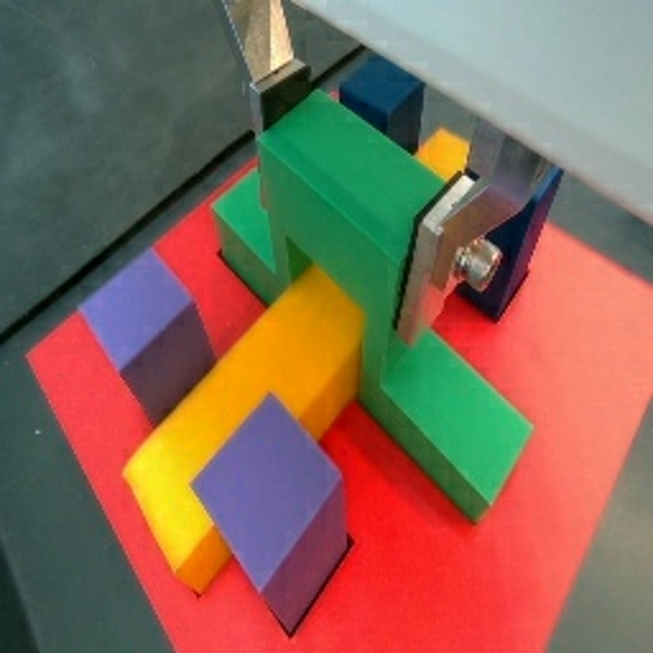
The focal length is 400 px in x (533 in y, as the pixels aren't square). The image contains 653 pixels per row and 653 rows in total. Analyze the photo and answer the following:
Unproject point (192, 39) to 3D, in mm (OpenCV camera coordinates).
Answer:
(-105, -181, 330)

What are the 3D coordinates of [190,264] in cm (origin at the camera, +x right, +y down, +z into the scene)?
(-7.2, -2.7, 22.2)

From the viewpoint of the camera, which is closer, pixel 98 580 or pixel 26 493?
pixel 98 580

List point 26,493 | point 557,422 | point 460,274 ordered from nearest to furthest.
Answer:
point 460,274, point 557,422, point 26,493

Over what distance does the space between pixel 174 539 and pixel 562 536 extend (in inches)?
5.42

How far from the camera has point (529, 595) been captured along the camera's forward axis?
5.45 inches

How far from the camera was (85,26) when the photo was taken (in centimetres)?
29.3

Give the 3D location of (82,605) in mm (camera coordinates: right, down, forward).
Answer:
(-117, 103, 196)

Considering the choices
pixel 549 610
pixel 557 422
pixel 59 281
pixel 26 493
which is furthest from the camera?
pixel 59 281

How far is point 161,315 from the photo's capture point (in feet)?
0.44

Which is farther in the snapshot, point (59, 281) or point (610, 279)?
point (59, 281)

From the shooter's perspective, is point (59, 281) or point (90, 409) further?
point (59, 281)

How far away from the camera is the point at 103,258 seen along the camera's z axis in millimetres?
312

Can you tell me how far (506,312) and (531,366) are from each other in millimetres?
24

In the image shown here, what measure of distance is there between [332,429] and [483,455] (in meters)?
0.06

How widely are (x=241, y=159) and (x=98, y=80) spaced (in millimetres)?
115

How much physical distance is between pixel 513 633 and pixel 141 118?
340 mm

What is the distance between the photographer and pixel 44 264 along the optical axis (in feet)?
0.94

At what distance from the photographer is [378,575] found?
0.14 m

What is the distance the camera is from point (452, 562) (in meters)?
0.14

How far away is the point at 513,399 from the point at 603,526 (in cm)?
7.9

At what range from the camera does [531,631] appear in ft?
0.44

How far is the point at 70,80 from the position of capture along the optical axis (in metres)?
0.29
